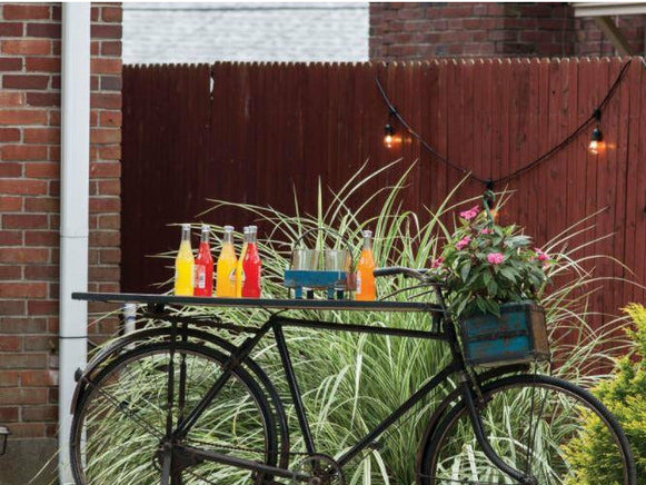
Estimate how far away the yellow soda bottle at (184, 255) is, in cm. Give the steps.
Edges: (187, 223), (183, 296)
Real span: about 27.6 cm
Span in the image = sqrt((187 - 183)^2 + (296 - 223)^2) = 73 px
Focal length: about 2930 px
Distance = focal length * real span / span in the image = 2930 * 27.6 / 73 = 1107.8 cm
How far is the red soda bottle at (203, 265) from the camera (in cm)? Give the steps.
Edges: (205, 224), (203, 297)
Real span: about 27.6 cm
Span in the image = sqrt((205 - 203)^2 + (297 - 224)^2) = 73 px
Distance = focal length * real span / span in the image = 2930 * 27.6 / 73 = 1107.8 cm
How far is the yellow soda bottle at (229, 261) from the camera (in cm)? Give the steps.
Edges: (228, 225), (227, 297)
Real span: about 27.3 cm
Span in the image = sqrt((228 - 227)^2 + (297 - 225)^2) = 72 px
Distance = focal length * real span / span in the image = 2930 * 27.3 / 72 = 1111.0 cm
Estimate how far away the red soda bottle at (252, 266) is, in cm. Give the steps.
Edges: (251, 225), (251, 298)
Real span: about 27.8 cm
Span in the image = 298 - 225 = 73 px
Distance = focal length * real span / span in the image = 2930 * 27.8 / 73 = 1115.8 cm
